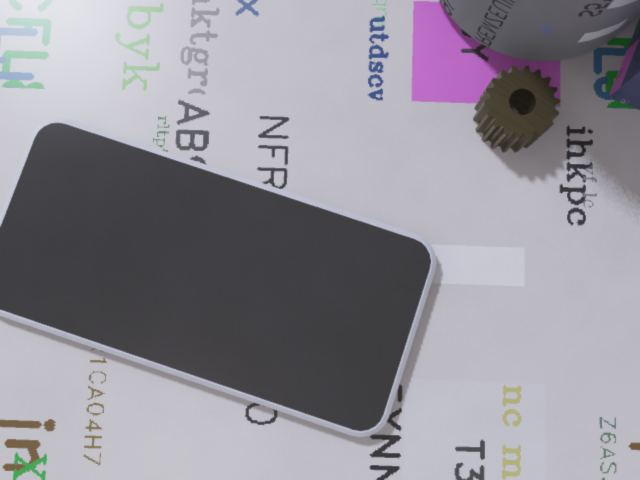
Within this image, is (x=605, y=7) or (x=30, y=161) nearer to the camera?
(x=605, y=7)

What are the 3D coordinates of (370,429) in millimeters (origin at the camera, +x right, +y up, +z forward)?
(16, -61, 255)

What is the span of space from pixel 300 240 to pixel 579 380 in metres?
0.10

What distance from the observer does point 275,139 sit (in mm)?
275

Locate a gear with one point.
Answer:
(523, 100)

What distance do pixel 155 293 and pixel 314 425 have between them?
0.224 ft

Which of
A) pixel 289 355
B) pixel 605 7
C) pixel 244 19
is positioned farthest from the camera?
pixel 244 19

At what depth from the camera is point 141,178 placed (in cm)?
26.5

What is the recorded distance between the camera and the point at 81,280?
26.1cm

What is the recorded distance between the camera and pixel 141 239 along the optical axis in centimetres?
26.3

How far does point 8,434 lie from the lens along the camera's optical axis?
263 millimetres

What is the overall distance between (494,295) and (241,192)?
9.2cm

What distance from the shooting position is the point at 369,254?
262mm

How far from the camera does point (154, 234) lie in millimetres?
263

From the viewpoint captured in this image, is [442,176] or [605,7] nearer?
[605,7]

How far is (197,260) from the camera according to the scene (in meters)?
0.26

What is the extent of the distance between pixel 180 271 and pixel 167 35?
0.09 meters

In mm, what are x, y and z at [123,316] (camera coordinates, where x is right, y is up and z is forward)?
(-64, -25, 260)
